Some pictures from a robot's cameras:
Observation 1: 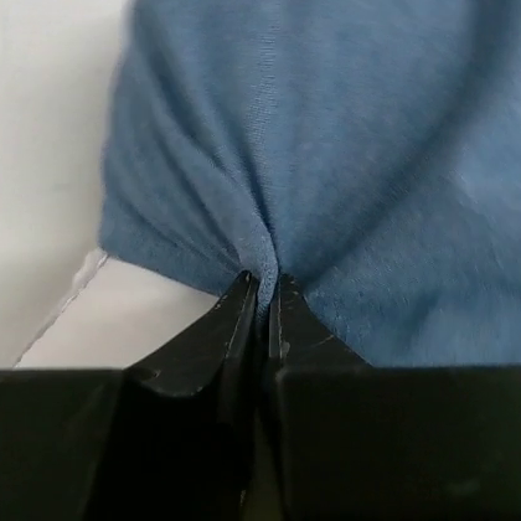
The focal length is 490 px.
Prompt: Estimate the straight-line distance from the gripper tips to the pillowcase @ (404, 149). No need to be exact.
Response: I estimate 8cm.

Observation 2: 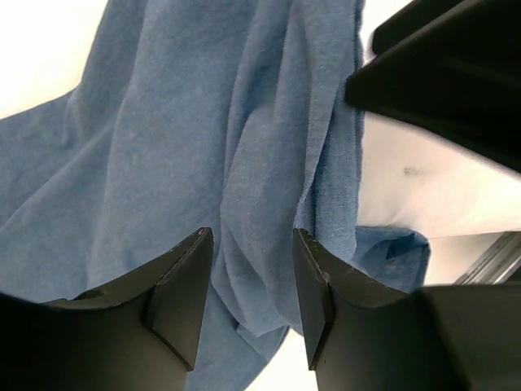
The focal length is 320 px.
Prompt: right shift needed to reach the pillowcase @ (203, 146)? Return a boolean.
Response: False

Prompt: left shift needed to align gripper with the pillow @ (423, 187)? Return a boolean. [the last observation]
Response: False

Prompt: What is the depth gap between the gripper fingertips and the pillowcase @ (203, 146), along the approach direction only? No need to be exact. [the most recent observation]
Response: About 7cm.

